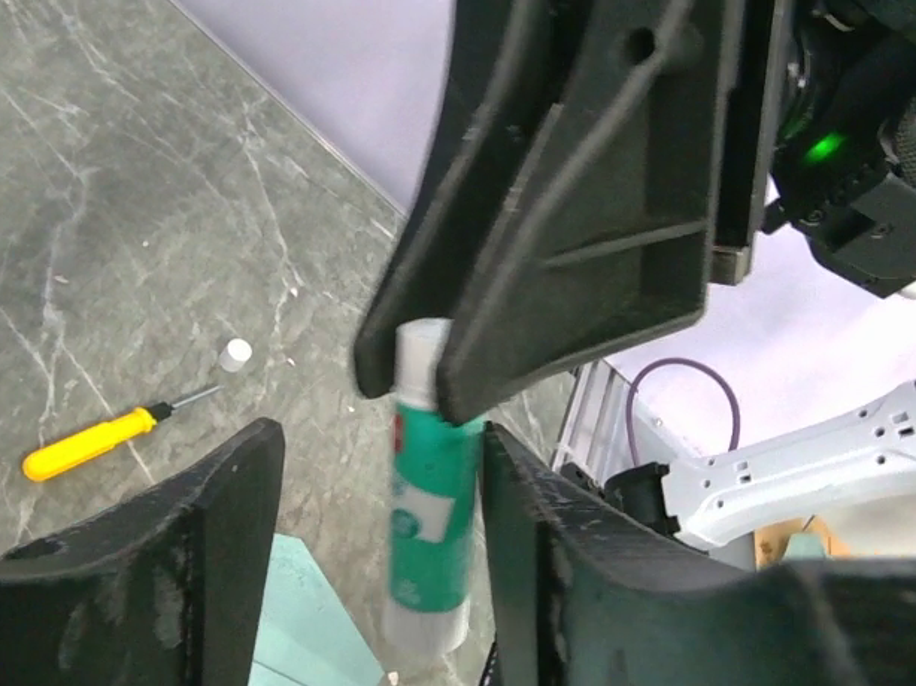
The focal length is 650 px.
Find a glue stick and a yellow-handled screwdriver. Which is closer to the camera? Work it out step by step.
Glue stick: pixel (437, 448), depth: about 12.6 cm
Yellow-handled screwdriver: pixel (85, 445), depth: about 41.6 cm
Comparison: 12.6 < 41.6
Answer: glue stick
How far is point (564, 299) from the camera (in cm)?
13.5
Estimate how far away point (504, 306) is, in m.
0.120
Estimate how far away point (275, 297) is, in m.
0.584
